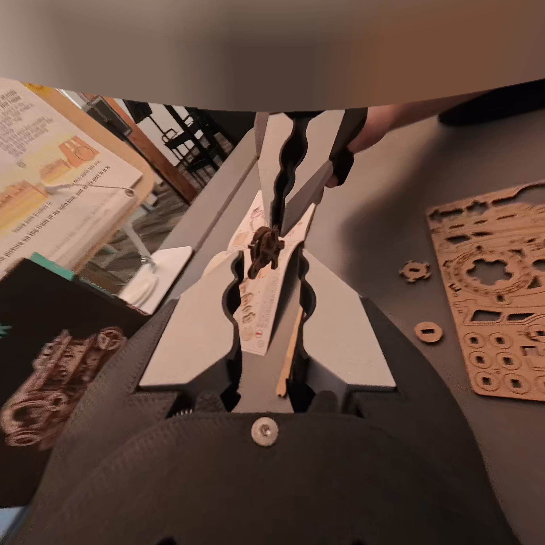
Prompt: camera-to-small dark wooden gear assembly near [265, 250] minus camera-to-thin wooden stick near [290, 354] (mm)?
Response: -46 millimeters.

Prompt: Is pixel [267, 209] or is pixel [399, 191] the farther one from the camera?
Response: Pixel [399, 191].

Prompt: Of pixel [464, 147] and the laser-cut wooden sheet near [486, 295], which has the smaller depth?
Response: The laser-cut wooden sheet near [486, 295].

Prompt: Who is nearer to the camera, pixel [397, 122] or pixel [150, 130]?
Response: Pixel [397, 122].

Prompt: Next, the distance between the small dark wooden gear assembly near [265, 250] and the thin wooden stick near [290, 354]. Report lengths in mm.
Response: 102 millimeters.

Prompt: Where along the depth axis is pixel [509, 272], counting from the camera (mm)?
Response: 159 millimeters.

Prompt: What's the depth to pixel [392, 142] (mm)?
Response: 323 millimeters.

